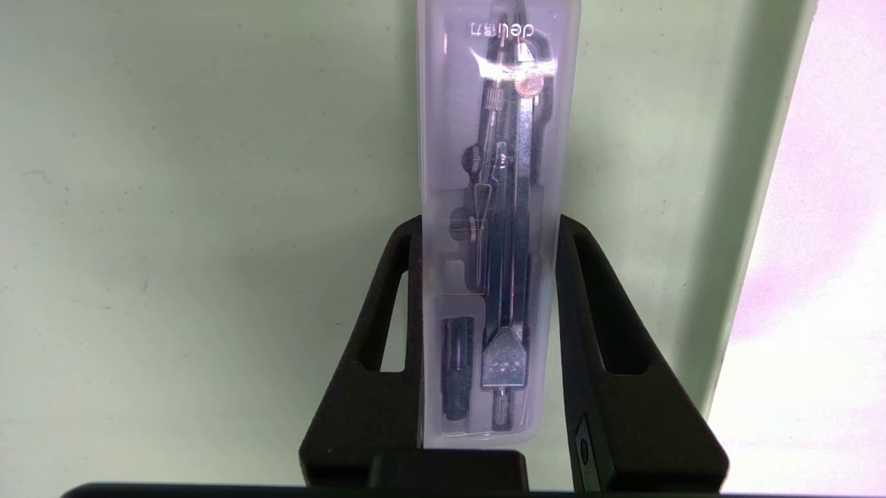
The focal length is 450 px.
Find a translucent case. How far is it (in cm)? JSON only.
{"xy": [496, 43], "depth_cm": 12.9}
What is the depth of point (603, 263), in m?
0.124
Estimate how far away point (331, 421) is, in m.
0.087
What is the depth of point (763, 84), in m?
0.112
